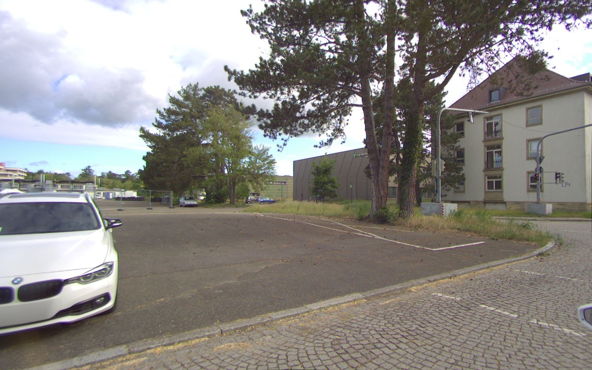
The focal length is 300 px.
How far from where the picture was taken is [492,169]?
36667mm

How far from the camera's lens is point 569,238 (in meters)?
10.7

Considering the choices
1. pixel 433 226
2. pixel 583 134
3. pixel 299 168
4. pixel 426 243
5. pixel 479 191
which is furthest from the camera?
pixel 299 168

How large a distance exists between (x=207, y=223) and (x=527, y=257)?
34.7 ft

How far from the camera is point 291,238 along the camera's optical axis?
31.5 feet

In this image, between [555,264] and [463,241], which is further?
[463,241]

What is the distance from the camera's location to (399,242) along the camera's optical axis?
30.2ft

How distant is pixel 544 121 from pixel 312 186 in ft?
91.6

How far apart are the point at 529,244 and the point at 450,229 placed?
2.91 metres

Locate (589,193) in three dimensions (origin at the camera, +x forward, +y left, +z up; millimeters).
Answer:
(30911, -29700, -595)

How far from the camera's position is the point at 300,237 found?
32.0ft

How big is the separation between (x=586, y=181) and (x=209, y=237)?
37.9 meters

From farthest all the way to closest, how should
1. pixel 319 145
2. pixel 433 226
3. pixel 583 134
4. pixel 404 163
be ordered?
pixel 583 134 → pixel 319 145 → pixel 404 163 → pixel 433 226

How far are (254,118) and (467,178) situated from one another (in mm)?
35494

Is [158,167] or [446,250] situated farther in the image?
[158,167]

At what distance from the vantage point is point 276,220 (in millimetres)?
13787

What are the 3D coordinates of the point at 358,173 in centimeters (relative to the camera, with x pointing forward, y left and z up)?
(5681, -1122, 246)

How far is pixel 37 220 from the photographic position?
571 cm

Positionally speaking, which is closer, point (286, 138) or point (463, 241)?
point (463, 241)

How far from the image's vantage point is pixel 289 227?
12.0 m

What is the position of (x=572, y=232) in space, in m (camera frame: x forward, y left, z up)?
(12.37, -11.17, -1.78)

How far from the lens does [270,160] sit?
42.6 m

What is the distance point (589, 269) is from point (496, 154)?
130 ft
